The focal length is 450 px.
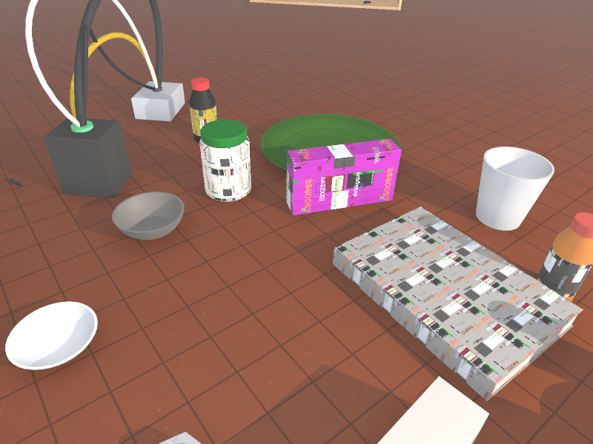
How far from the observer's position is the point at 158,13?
84.6 centimetres

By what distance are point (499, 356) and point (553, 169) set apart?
0.975ft

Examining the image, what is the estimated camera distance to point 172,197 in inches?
25.17

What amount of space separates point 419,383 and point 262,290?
8.05 inches

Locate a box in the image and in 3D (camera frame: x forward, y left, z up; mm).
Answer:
(341, 175), at (641, -64, 67)

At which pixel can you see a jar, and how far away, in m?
(225, 160), 0.634 m

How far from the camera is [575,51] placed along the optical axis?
53.42 inches

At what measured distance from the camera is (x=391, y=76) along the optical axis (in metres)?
1.143

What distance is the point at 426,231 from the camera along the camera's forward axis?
593 millimetres

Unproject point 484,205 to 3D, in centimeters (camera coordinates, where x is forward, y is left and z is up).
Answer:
(63.9, -26.9, 2.4)

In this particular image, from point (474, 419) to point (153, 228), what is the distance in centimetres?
45.8

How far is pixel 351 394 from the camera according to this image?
17.04 inches

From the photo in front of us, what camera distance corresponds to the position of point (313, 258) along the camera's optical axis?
0.587m

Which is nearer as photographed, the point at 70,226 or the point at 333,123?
the point at 70,226

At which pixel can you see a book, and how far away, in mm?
(456,297), 499 mm

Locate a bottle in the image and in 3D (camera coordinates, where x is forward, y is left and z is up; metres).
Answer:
[201,106], at (0.787, 0.167, 0.205)

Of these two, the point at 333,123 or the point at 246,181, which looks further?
the point at 333,123

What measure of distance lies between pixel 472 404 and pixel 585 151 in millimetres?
684

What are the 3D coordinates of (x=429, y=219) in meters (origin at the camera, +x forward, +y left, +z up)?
(0.614, -0.183, 0.004)

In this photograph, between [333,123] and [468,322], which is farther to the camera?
[333,123]

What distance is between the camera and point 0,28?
1405mm
